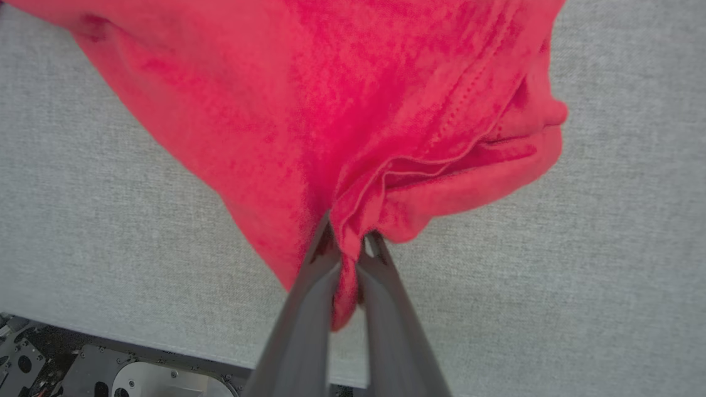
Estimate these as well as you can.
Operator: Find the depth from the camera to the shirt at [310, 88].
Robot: It's 11.9 cm away.
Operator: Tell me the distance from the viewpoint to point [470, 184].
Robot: I'd say 11.5 cm.
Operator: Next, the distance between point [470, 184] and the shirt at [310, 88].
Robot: 7.1 cm or so.
